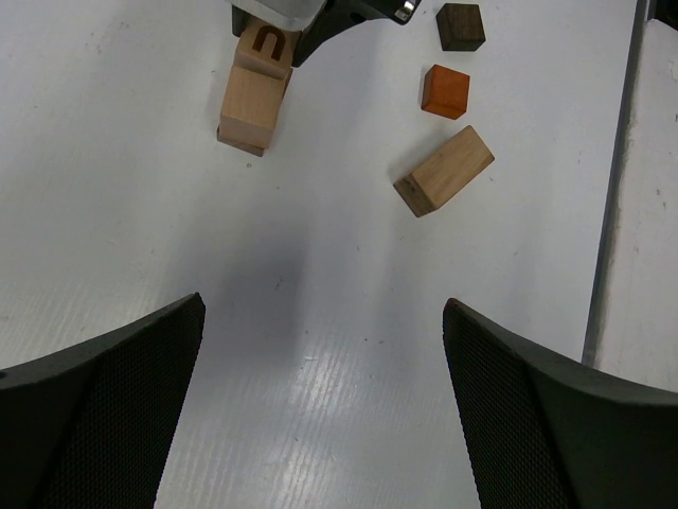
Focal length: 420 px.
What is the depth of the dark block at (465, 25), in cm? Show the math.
Actual size: about 3.2 cm
Edge pixels: (438, 31), (481, 23)
Size in the image = sqrt((481 - 438)^2 + (31 - 23)^2) = 44 px
Distance from the camera = focal length * actual size / size in the image = 420 * 3.2 / 44 = 30.5 cm
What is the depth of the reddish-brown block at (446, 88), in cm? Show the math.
Actual size: about 3.3 cm
Edge pixels: (439, 115), (452, 70)
Size in the image = sqrt((452 - 439)^2 + (115 - 70)^2) = 47 px
Distance from the camera = focal length * actual size / size in the image = 420 * 3.3 / 47 = 29.5 cm
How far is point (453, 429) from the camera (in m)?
0.280
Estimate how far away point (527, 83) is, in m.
0.333
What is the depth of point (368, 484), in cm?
26.0
